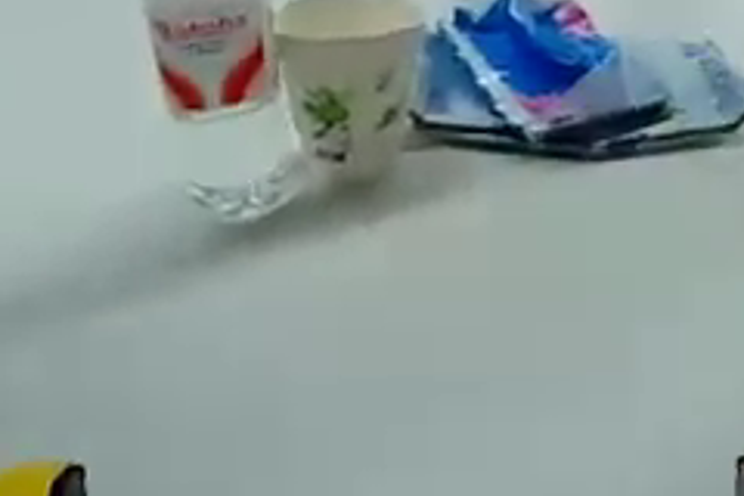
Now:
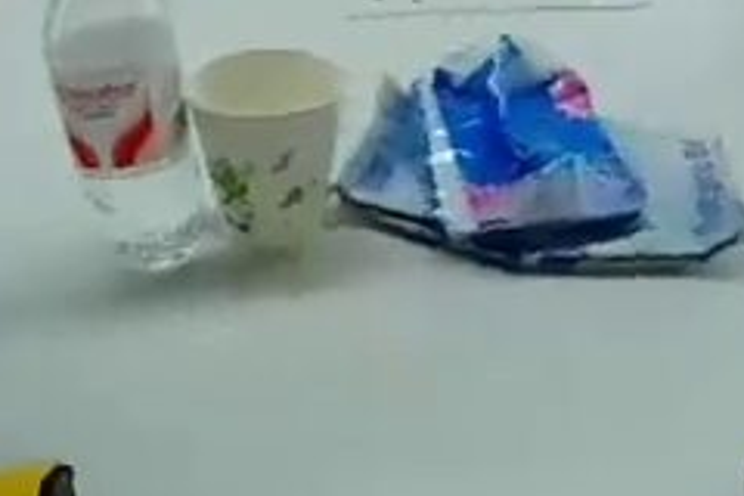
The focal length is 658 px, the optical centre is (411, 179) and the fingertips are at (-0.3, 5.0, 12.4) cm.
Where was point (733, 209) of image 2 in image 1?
out of view
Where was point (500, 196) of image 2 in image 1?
[555, 101]
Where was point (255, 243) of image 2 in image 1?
[342, 174]
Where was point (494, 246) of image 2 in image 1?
[565, 140]
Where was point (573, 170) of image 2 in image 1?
[619, 67]
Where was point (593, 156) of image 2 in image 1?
[626, 57]
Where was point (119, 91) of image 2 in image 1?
[231, 24]
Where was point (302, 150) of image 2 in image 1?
[398, 69]
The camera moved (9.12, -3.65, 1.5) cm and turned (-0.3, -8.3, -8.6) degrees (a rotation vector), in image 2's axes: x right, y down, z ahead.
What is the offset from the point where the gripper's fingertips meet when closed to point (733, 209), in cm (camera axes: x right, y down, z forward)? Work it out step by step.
Same point in image 1: out of view, so can't triangulate
Estimated depth ≈ 31.3 cm
Right of the camera ≈ 16.7 cm
Down from the camera ≈ 1.6 cm
Offset = (right, down, depth) - fingertips = (16.7, 1.6, 31.3) - (-0.3, 5.0, 12.4) = (17.0, -3.4, 18.9) cm
Between the fingers? no
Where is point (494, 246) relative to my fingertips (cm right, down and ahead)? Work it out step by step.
Same point in image 1: (565, 140)
Lens distortion: small
With the camera's turn undone = (565, 140) rotated by (0.3, 8.3, 8.6) degrees = (674, 167)
Disparity in x = 674 - 494 = 180 px
Pixels from centre = 674 - 411 = 263 px
Depth = (focal length * move right - pixels from centre * move ahead) / disparity = (658 * 9.12 - 263 * 1.5) / 180 = (6000.96 - 394.5) / 180 = 5606.46 / 180 = 31.1 cm
Right of the camera = (x - centre x) * depth / focal length = (494 - 411) * 31.1 / 658 = 3.9 cm
Down from the camera = (y - centre y) * depth / focal length = (246 - 179) * 31.1 / 658 = 3.2 cm
Offset = (right, down, depth) - fingertips = (3.9, 3.2, 31.1) - (-0.3, 5.0, 12.4) = (4.2, -1.8, 18.7) cm
Between the fingers? no
